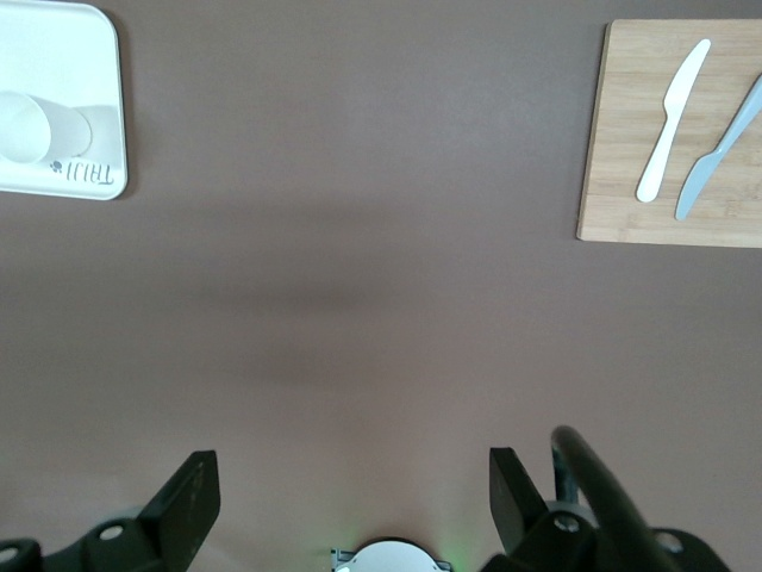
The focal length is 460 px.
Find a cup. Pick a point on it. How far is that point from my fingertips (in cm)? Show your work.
Where the fingertips would meet: at (353, 455), depth: about 16.4 cm
Cup: at (41, 130), depth: about 50.7 cm
Forward = object depth - fingertip depth = 50.7 - 16.4 = 34.3 cm
Right of the fingertips: about -37.0 cm
Down from the fingertips: about -23.5 cm
Straight-line distance = sqrt(forward^2 + right^2 + down^2) = sqrt(34.3^2 + (-37.0)^2 + (-23.5)^2) = 55.7 cm
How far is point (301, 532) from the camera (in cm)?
71.8
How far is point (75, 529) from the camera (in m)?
0.747
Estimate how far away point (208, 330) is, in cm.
63.2
